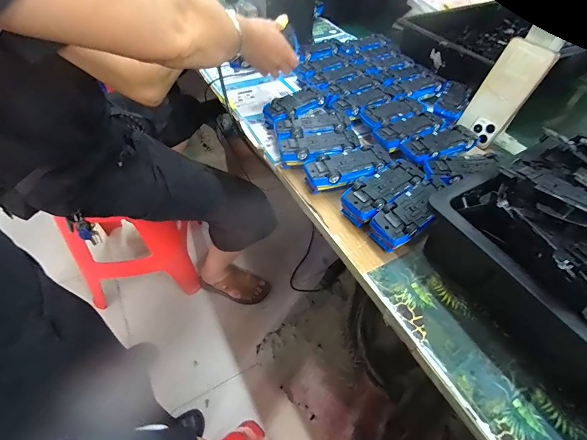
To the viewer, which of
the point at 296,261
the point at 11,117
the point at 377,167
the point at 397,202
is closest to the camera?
the point at 397,202

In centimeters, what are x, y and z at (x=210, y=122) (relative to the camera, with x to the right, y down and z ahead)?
(-36.9, -43.7, 137.5)

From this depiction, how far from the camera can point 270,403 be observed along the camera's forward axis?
0.890 m

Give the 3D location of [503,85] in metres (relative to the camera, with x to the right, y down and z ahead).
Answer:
(0.356, -0.228, 0.521)

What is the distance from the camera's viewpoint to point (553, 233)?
0.311 metres

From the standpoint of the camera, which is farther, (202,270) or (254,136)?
(202,270)

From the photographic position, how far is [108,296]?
111.1cm

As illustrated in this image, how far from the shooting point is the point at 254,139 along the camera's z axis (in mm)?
553

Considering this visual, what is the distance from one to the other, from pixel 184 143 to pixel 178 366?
75.7 cm

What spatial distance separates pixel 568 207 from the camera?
303mm

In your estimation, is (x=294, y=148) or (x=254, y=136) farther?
(x=254, y=136)

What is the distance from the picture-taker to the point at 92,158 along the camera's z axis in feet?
2.144

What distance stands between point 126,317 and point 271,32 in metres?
1.005

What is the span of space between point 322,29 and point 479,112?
566mm

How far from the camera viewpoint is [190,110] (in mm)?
1037

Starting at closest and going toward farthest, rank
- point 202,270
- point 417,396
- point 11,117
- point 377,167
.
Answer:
point 377,167 < point 11,117 < point 417,396 < point 202,270

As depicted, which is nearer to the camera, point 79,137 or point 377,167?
point 377,167

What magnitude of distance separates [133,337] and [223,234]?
0.505 m

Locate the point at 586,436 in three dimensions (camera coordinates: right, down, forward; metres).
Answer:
(0.279, 0.207, 0.293)

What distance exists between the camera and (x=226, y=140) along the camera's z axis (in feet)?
4.657

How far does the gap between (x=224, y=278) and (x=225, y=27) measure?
843 mm

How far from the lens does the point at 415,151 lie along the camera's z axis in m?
0.493

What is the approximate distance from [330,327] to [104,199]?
1.998 feet
